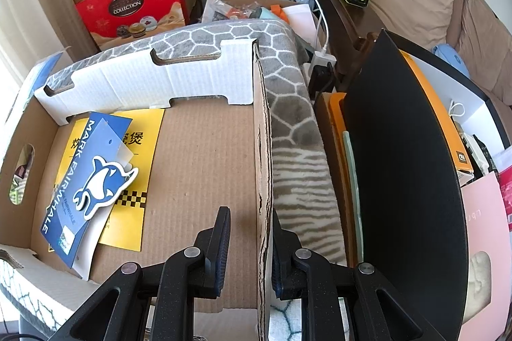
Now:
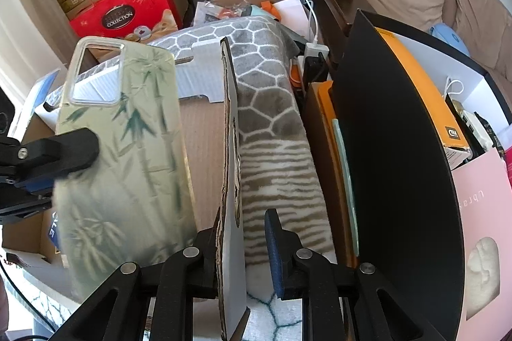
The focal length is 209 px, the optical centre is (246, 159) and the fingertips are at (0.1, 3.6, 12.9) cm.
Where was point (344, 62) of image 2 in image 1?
[361, 76]
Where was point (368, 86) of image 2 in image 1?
[386, 105]
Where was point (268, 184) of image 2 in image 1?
[288, 192]
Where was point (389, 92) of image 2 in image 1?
[409, 114]
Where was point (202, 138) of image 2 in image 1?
[220, 141]
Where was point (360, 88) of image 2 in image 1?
[376, 105]
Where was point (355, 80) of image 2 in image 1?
[370, 95]
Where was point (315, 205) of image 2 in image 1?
[332, 216]
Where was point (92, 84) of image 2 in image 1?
[102, 71]
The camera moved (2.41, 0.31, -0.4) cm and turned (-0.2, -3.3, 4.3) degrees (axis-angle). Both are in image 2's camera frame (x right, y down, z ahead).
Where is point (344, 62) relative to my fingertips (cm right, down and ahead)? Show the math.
Same point in image 1: (361, 76)
Lens distortion: too large to triangulate
Depth ≈ 18.2 cm
Right of the camera ≈ 10.2 cm
Down from the camera ≈ -10.0 cm
Offset = (right, down, depth) - fingertips = (10.2, -10.0, 18.2) - (0.1, 3.6, 12.9) = (10.1, -13.6, 5.3) cm
Between the fingers? no
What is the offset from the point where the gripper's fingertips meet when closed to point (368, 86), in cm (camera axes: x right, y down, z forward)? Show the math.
Same point in image 1: (386, 105)
Lens distortion: too large to triangulate
Depth ≈ 14.2 cm
Right of the camera ≈ 10.0 cm
Down from the camera ≈ -6.0 cm
Offset = (right, down, depth) - fingertips = (10.0, -6.0, 14.2) - (0.1, 3.6, 12.9) = (9.9, -9.6, 1.3) cm
Between the fingers? no
